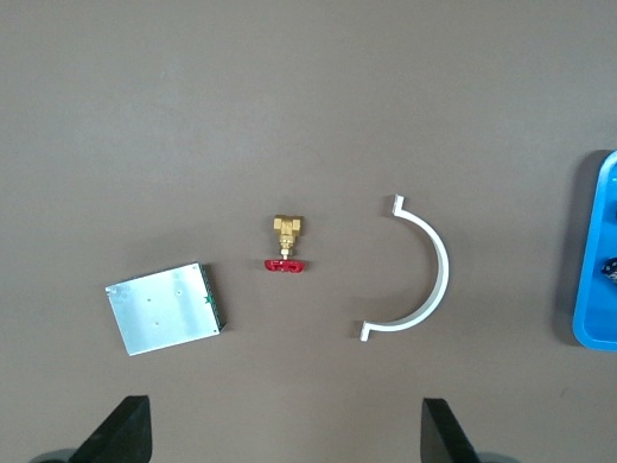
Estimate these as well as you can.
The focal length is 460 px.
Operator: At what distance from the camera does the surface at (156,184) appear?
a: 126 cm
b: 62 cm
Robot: b
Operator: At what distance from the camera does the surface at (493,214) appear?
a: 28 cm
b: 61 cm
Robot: b
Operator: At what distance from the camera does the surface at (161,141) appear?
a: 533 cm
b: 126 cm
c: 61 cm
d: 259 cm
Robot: c
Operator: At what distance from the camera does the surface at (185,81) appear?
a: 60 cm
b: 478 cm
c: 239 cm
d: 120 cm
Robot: a
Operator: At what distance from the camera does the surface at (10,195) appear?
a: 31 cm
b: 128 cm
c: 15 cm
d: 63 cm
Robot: d
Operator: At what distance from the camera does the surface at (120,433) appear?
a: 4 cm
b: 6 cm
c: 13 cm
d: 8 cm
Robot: c
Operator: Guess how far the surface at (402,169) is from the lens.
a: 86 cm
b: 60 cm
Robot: b
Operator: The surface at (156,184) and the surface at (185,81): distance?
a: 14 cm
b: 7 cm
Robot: a
